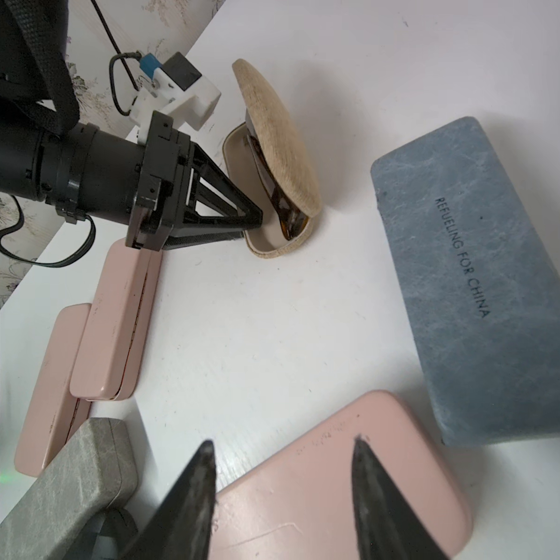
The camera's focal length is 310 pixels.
do i go right to grab the grey case seen at column 518, row 380? Yes or no?
yes
How does the arm need to move the fingertips, in the gripper frame, to reach the pink case seen at column 284, row 514, in metres? No need to be exact.
0.00 metres to the right, 0.09 metres down, 0.03 metres forward
How far is the grey case seen at column 518, row 380 in front of your fingers, counting only the gripper's forward direction, in metres? No need to be exact.
0.04 metres
